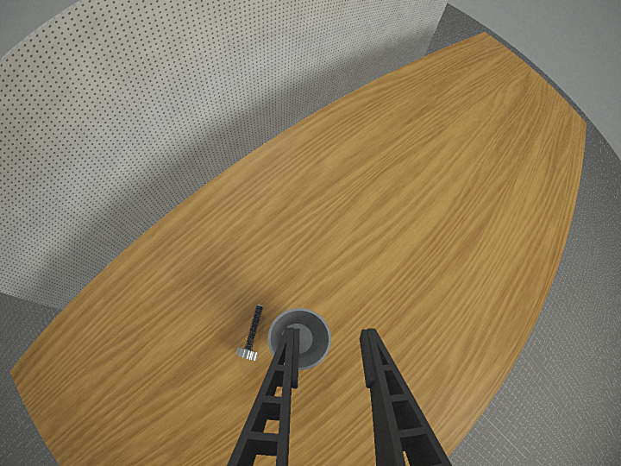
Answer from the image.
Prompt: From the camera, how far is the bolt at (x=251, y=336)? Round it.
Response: 35 centimeters

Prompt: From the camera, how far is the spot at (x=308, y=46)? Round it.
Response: 65 centimeters

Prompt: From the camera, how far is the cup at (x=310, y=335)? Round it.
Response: 37 centimeters

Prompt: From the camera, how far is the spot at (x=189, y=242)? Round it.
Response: 41 centimeters

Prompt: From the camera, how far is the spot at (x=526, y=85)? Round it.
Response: 72 centimeters

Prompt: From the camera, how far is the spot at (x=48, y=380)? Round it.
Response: 29 centimeters

